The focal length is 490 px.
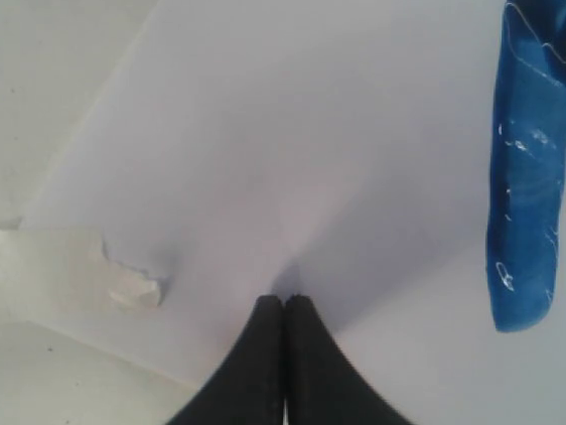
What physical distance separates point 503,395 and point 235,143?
11.8 cm

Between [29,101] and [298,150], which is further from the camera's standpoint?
[298,150]

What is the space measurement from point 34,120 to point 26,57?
13 mm

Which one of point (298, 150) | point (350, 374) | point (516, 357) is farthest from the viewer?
point (516, 357)

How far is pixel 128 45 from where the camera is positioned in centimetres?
11.1

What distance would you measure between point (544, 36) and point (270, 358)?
0.397ft

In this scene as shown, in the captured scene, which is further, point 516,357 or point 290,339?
point 516,357

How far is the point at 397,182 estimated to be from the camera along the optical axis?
0.449 feet

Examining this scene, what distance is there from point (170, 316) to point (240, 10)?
76 mm

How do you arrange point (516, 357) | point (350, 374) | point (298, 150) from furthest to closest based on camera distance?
point (516, 357), point (298, 150), point (350, 374)

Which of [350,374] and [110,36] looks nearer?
[350,374]

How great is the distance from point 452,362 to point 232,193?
8.7cm

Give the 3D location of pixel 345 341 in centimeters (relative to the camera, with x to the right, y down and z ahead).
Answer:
(1.8, 3.6, 14.1)

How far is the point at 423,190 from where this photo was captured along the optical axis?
0.14 metres

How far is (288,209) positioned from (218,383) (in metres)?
0.06

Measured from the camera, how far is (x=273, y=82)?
12.2cm

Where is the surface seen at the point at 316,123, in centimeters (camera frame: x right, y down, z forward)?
(0.9, -2.3, 12.7)

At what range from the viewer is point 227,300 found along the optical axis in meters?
0.13

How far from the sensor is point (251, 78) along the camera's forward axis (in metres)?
0.12

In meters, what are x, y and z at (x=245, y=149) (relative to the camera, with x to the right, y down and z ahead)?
(-0.009, -0.016, 0.123)

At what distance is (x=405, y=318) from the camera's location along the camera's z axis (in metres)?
0.15

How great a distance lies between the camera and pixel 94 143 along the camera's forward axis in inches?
4.41

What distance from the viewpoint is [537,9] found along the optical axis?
0.463ft
